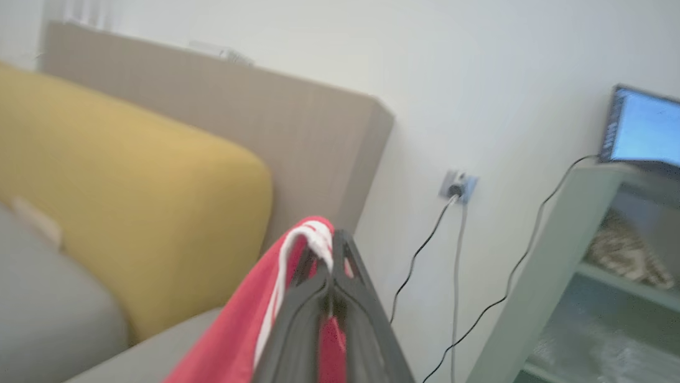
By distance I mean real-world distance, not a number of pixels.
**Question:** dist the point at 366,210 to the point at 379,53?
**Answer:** A string stretched from the point at 366,210 to the point at 379,53 would measure 53.5 centimeters.

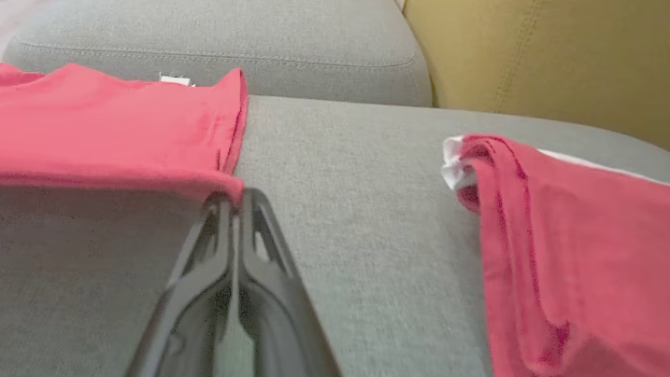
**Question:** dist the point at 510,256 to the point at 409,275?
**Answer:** A string stretched from the point at 510,256 to the point at 409,275 would measure 4.8 centimeters.

